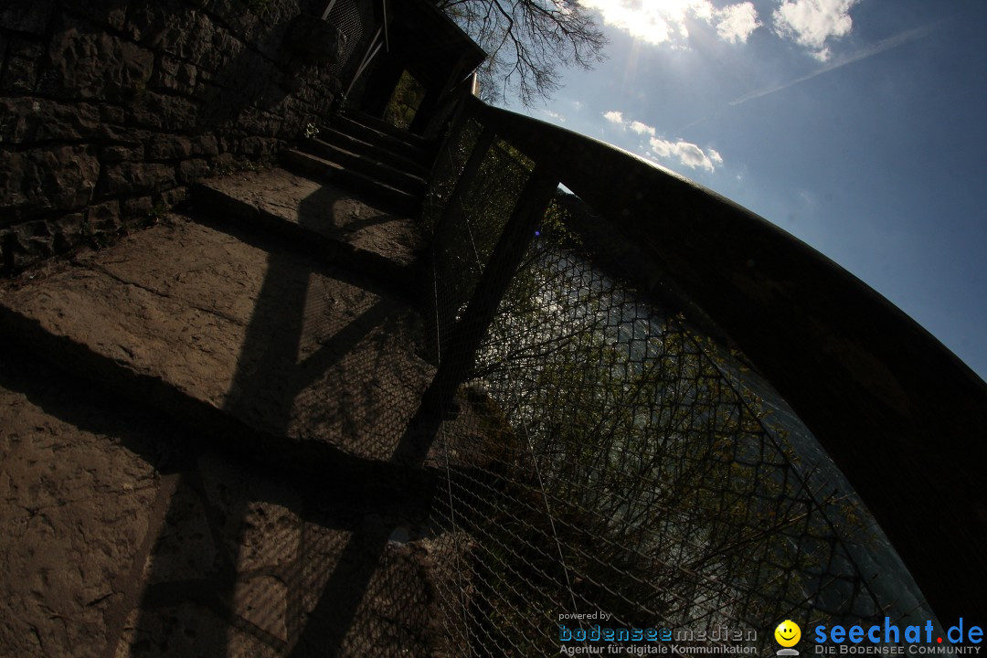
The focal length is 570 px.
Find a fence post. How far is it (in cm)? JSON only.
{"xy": [478, 313], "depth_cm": 197.1}
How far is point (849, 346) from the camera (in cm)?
77.6
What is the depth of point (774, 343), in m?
0.84
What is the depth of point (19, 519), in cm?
134.3
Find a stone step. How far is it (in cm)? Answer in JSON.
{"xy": [322, 223], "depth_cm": 297.5}
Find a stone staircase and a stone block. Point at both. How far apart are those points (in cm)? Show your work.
Stone staircase: at (367, 159), depth ≈ 426.5 cm
Stone block: at (95, 64), depth ≈ 187.6 cm
Offset in the image plane ≈ 54.5 cm
Depth offset = 426.5 - 187.6 = 238.9 cm
Straight-line distance = sqrt(offset in the image plane^2 + depth offset^2) = sqrt(54.5^2 + 238.9^2) = 245.0 cm
